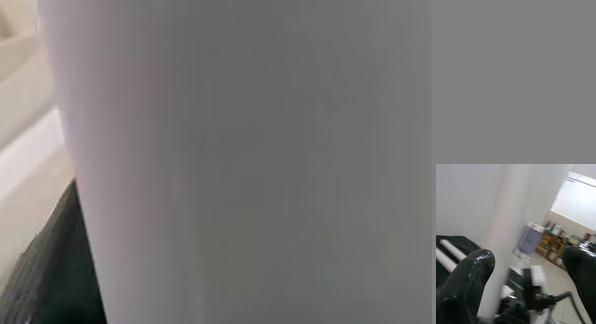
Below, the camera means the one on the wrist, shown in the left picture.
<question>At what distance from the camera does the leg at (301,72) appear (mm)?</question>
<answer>The leg at (301,72) sits about 49 mm away.</answer>
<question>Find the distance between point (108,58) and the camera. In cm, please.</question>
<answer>Approximately 5.3 cm.</answer>
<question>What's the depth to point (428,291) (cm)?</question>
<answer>The camera is 5.6 cm from point (428,291).</answer>
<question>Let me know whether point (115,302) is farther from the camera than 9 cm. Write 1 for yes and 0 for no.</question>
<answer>0</answer>
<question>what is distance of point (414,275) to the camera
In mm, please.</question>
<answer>56 mm, roughly.</answer>
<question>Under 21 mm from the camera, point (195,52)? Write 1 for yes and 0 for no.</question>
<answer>0</answer>
